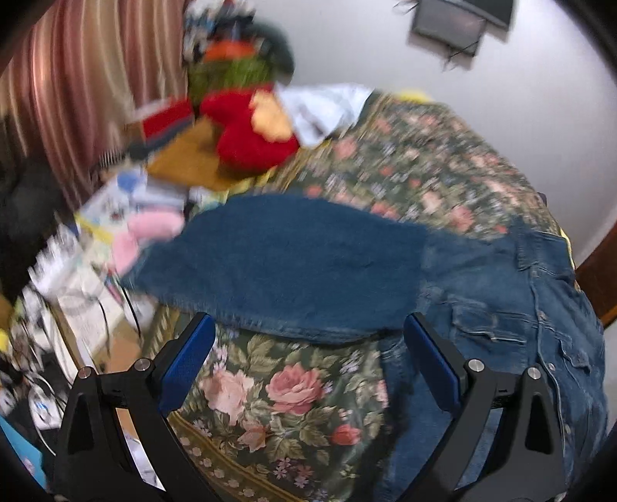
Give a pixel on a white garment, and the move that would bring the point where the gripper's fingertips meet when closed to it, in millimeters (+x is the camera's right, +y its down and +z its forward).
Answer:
(324,104), offset (43, -431, 436)

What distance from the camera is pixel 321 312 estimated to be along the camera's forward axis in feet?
0.74

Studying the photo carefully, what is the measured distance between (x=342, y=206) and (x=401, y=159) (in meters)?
0.24

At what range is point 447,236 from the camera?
0.33 metres

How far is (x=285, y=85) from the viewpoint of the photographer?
1419 mm

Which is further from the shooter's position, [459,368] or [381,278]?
[381,278]

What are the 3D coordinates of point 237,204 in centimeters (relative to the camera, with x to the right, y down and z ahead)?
(-8.7, -5.4, 27.6)

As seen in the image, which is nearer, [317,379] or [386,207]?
[317,379]

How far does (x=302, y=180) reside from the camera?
0.32m

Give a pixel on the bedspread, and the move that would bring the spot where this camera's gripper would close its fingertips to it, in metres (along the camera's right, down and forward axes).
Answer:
[285,394], offset (-0.023, 0.112, 0.075)

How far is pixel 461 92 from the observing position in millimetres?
995

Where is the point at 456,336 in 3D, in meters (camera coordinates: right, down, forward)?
(0.178, 0.105, 0.232)

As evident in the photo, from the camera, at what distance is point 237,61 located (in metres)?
0.99

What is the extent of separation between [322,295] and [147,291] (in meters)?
0.22

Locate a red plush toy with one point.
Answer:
[251,131]

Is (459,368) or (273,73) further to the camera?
(273,73)

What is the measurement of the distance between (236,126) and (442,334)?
0.50 meters

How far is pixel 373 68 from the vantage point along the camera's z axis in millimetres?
1134

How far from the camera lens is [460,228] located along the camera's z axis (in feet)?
1.21
